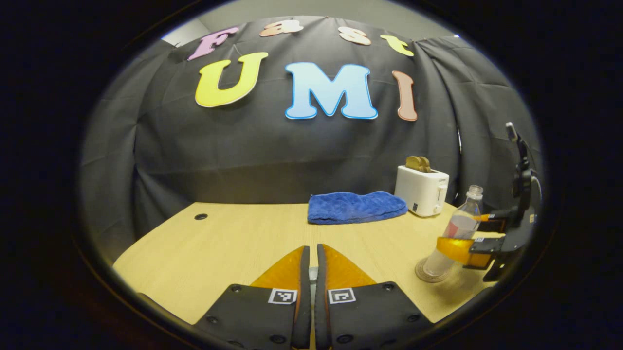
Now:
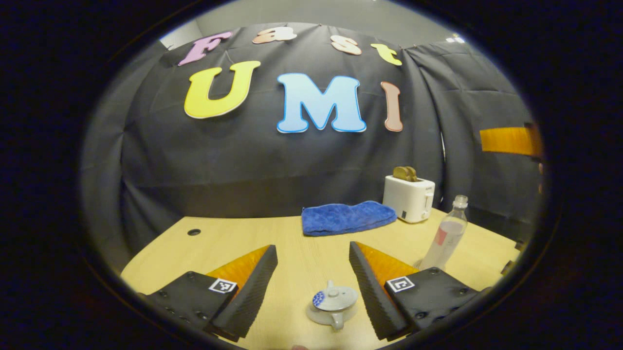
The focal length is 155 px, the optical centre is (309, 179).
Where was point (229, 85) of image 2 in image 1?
[238, 75]
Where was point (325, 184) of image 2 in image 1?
[335, 172]
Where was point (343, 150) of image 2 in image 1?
[353, 137]
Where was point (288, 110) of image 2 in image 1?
[297, 97]
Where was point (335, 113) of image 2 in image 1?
[344, 100]
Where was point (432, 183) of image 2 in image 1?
[446, 175]
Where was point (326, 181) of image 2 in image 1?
[335, 169]
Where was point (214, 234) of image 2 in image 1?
[220, 219]
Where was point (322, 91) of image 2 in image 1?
[331, 79]
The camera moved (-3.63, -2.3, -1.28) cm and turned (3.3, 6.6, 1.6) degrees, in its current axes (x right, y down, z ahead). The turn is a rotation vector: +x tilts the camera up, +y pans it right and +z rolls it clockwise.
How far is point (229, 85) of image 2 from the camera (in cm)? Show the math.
Match in image 1: (238, 75)
Lens distortion: too large to triangulate
Depth by eye ≈ 47.7 cm
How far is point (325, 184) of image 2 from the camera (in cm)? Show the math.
Match in image 1: (335, 172)
Lens distortion: small
With the camera's turn undone = (335, 172) rotated by (-3.3, -6.6, -1.6) degrees = (317, 181)
Disparity in x = 317 − 325 = -8 px, too small to triangulate
Depth by eye ≈ 64.4 cm
